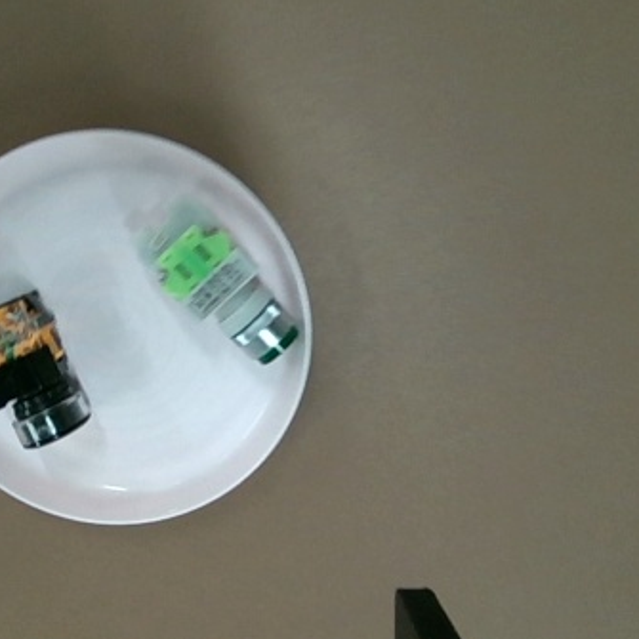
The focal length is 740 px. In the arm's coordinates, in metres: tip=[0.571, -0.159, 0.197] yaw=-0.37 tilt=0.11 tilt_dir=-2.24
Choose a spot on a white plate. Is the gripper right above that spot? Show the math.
White plate: at (189, 416)
Going straight down, the gripper lands at: (213, 368)
Error right in the picture ≈ -0.012 m
Error up in the picture ≈ -0.024 m
Picture right, in the arm's axes = (cos(yaw), sin(yaw)) = (cos(-0.37), sin(-0.37)) = (0.932, -0.362)
Picture up, in the arm's axes = (-sin(yaw), cos(yaw)) = (0.362, 0.932)
Move = error right × picture right + error up × picture up = -0.012 × (0.932, -0.362) + (-0.024) × (0.362, 0.932) = (-0.020, -0.018) m
New position = tip + move = (0.571, -0.159) + (-0.020, -0.018) = (0.551, -0.177) m
Length of the move = √((-0.020)² + (-0.018)²) = 0.027 m
Lined up (within 0.02 m)? 0.027 ≥ 0.02, so no
